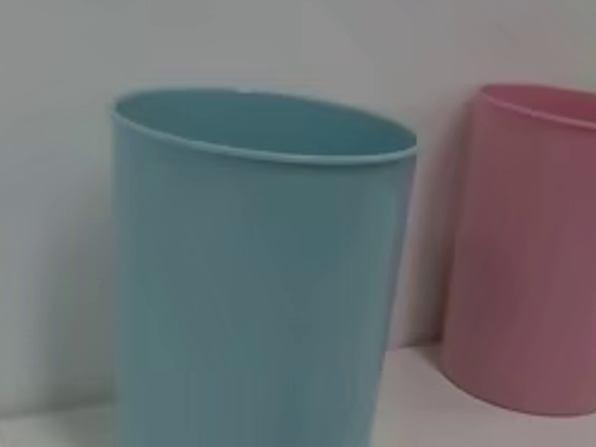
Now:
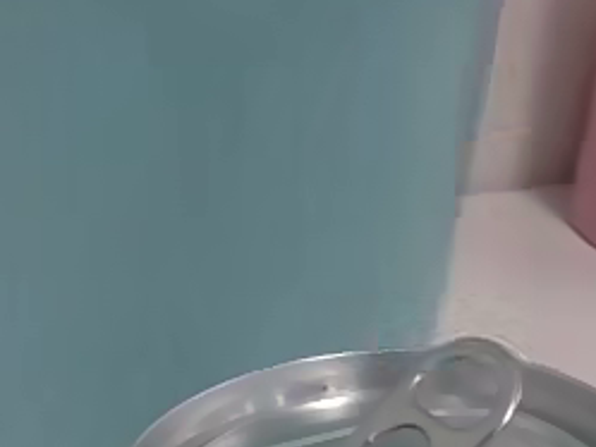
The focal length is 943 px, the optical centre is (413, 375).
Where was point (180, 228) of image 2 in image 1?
[278, 403]
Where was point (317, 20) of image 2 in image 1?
[333, 325]
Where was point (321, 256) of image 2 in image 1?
[331, 410]
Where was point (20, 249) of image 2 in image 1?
[211, 414]
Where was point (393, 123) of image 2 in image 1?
[359, 355]
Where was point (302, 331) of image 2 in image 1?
[322, 441]
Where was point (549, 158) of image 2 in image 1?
[428, 328]
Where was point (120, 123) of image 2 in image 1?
[259, 365]
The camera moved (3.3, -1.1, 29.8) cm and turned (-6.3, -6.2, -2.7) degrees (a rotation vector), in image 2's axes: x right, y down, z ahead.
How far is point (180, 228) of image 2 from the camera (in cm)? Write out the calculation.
Same point in image 1: (278, 403)
Lens distortion: small
With the camera's turn undone = (278, 403) rotated by (6.3, 6.2, 2.7) degrees = (382, 295)
Shift in x = 382 − 180 = 202 px
Pixels from centre = 382 − 413 = -31 px
Depth = (focal length × move right − pixels from centre × move ahead) / shift = (943 × 3.3 − (-31) × 29.8) / 202 = (3111.9 − (-923.8)) / 202 = 4035.7 / 202 = 20.0 cm
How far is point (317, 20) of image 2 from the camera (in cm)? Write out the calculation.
Same point in image 1: (333, 325)
Lens distortion: small
With the camera's turn undone = (333, 325) rotated by (6.3, 6.2, 2.7) degrees = (440, 219)
Shift in y = 219 − 20 = 199 px
Pixels from centre = 219 − 375 = -156 px
Depth = (focal length × move down − pixels from centre × move ahead) / shift = (943 × (-1.1) − (-156) × 29.8) / 199 = (-1037.3 − (-4648.8)) / 199 = 3611.5 / 199 = 18.1 cm
